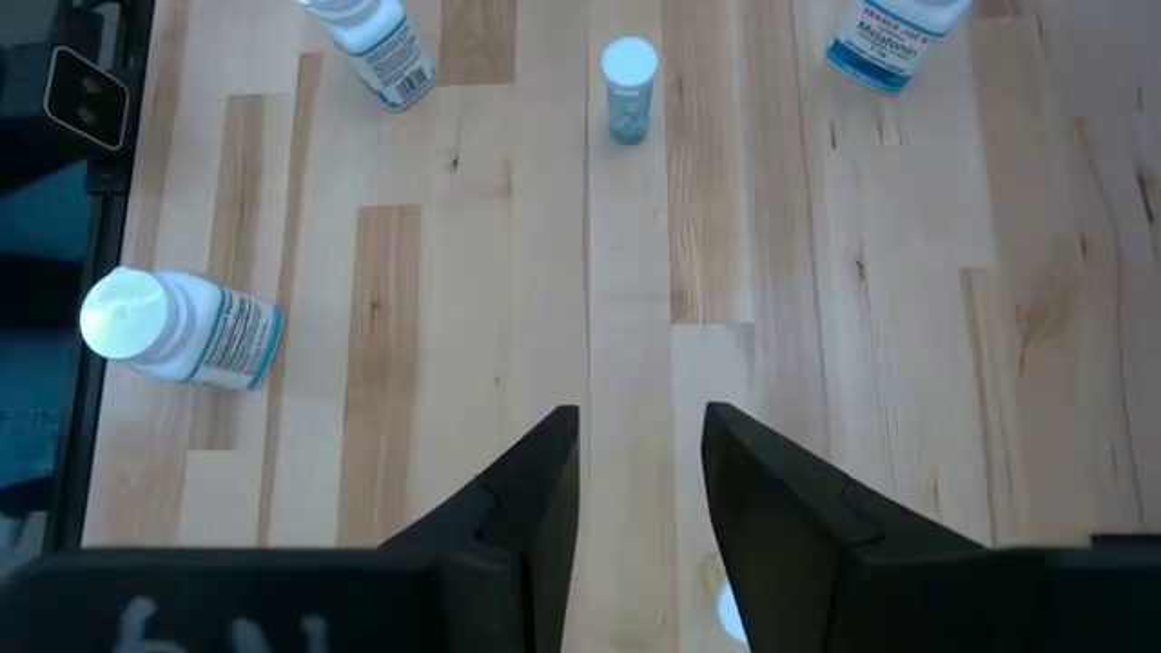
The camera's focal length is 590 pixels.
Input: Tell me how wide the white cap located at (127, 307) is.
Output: About 3.8 cm
